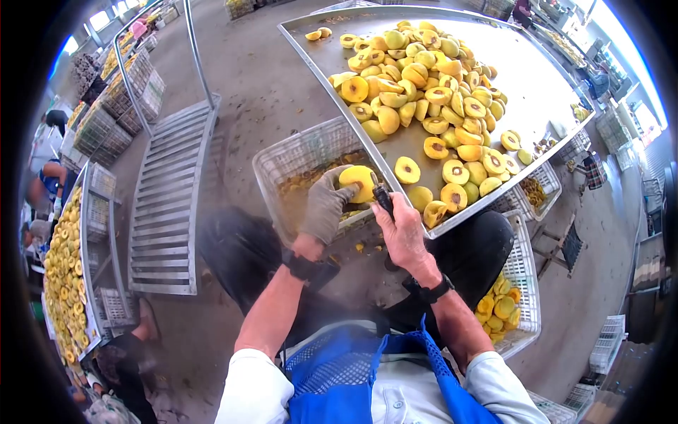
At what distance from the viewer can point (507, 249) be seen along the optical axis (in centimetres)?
38.0

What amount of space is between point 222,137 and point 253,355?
3.803 feet

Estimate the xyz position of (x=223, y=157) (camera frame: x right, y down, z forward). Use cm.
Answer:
(-66.0, -31.9, 96.9)

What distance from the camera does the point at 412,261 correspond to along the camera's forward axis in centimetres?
34.1

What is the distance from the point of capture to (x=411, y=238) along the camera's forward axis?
344 mm

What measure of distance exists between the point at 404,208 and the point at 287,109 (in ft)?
3.229

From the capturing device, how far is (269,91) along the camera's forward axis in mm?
1068

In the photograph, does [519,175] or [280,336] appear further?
[519,175]

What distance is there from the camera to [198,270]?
69.2 cm

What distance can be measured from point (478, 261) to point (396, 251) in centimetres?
18.8

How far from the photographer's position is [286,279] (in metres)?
0.333

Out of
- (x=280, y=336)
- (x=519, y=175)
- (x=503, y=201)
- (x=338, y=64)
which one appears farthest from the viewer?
(x=503, y=201)

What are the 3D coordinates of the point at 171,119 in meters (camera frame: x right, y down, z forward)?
(-1.012, -0.563, 0.825)

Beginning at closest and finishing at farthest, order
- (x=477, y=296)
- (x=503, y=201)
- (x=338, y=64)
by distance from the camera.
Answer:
(x=477, y=296)
(x=338, y=64)
(x=503, y=201)

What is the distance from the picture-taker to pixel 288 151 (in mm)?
728

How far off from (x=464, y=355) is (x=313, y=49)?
106.6cm

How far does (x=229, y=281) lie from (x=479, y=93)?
2.581 feet

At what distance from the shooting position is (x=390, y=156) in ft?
1.786

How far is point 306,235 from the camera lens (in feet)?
1.154

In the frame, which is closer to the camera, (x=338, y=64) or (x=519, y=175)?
(x=519, y=175)

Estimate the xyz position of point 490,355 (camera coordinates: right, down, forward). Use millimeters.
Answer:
(243, 237, 256)

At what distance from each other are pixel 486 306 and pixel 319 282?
0.667 m
